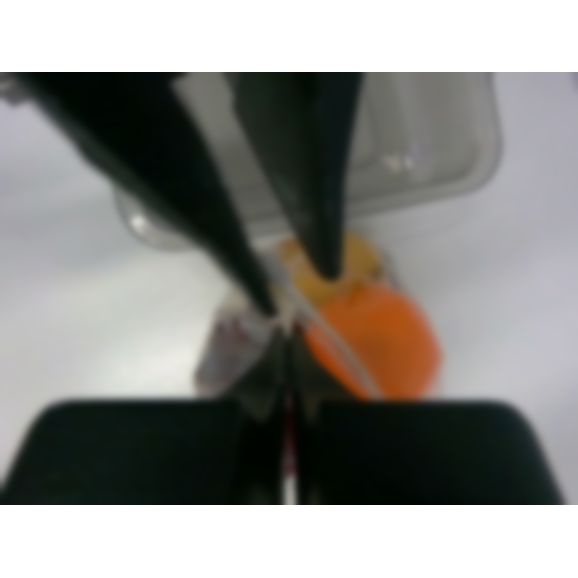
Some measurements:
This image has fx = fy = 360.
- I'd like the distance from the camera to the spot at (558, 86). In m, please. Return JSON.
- {"value_m": 0.393}
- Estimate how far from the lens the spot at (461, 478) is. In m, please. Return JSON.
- {"value_m": 0.030}
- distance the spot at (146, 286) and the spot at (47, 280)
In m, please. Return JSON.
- {"value_m": 0.090}
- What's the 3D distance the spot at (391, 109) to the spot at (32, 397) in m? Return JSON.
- {"value_m": 0.454}
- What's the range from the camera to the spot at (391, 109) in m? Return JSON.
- {"value_m": 0.367}
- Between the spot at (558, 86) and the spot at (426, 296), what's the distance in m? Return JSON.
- {"value_m": 0.282}
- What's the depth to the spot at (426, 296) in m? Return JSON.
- {"value_m": 0.376}
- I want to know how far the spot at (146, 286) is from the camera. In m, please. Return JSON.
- {"value_m": 0.339}
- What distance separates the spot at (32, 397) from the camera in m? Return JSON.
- {"value_m": 0.328}
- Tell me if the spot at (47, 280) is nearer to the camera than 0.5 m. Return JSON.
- {"value": true}
